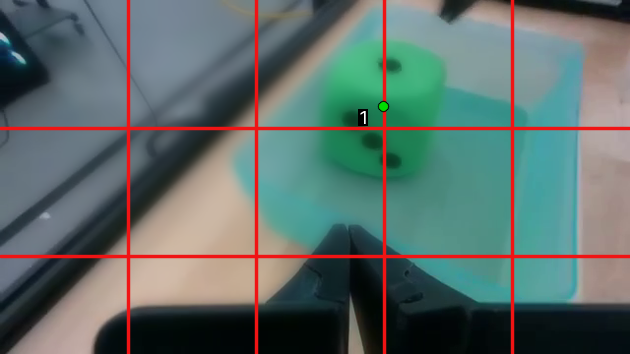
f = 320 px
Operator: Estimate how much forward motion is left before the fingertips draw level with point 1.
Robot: 11.1 centimetres.
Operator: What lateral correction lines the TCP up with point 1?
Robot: Right 3.1 centimetres.
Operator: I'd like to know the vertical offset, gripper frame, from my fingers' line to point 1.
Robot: Up 3.0 centimetres.
